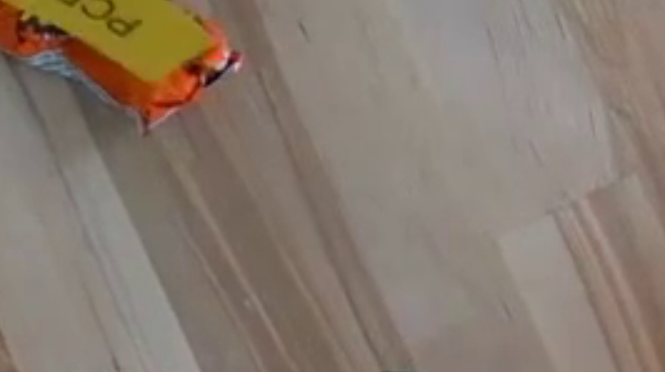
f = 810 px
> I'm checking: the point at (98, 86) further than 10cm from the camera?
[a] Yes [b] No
a
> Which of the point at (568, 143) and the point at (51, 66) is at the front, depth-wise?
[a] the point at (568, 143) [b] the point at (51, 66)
b
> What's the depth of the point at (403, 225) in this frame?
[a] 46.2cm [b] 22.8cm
b
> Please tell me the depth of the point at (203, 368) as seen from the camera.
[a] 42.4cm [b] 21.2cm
b
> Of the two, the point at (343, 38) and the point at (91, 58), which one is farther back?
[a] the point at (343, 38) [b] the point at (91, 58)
a
